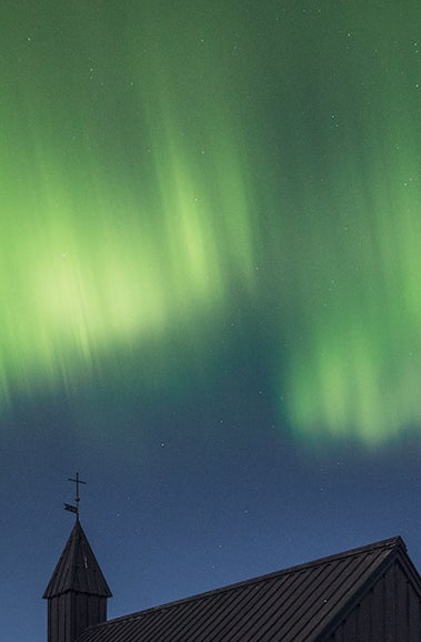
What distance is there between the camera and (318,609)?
1073 inches

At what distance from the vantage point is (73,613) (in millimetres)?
41952

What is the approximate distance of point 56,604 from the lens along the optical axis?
42.8m

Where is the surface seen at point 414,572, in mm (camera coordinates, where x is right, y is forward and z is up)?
(5030, 28724, -6234)

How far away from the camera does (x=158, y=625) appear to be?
111 feet

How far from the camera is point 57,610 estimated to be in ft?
140

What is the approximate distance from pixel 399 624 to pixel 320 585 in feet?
7.06

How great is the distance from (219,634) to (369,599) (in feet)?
14.6

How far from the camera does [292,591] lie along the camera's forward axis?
97.0 feet

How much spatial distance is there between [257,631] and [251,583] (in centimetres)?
366

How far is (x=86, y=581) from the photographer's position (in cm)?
4300

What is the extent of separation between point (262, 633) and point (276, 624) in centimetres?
38

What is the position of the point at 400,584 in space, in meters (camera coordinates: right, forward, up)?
(4.62, 28.37, -6.46)

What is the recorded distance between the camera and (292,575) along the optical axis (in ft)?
100

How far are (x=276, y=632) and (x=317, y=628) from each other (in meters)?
1.65

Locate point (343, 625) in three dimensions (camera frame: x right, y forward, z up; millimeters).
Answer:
(3028, 26433, -6962)

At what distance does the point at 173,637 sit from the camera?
3166 centimetres
